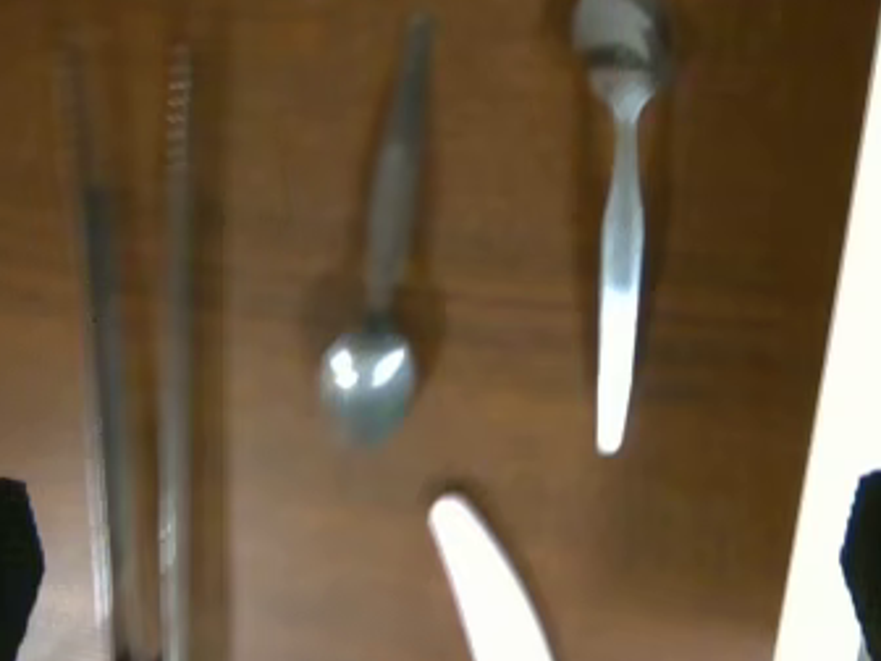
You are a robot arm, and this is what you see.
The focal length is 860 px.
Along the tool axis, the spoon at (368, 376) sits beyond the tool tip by 14 cm.
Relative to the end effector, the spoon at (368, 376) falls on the left.
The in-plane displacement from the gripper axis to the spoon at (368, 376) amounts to 2 cm to the left and 8 cm down.
